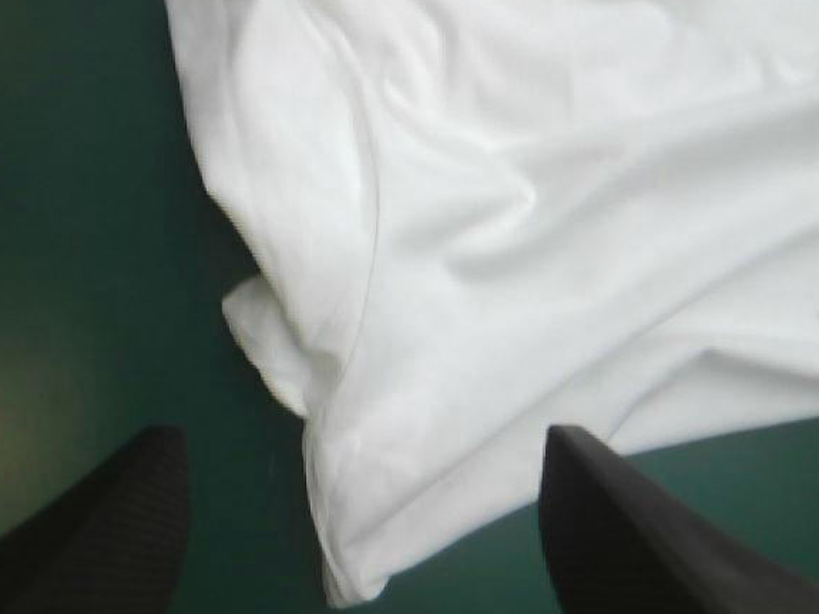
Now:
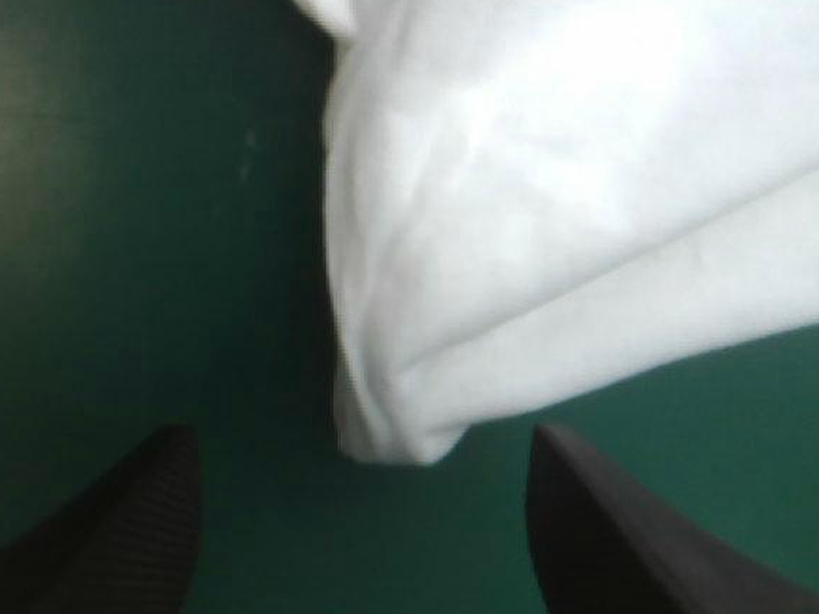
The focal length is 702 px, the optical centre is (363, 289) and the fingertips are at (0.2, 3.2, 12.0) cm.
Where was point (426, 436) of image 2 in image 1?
[367, 586]
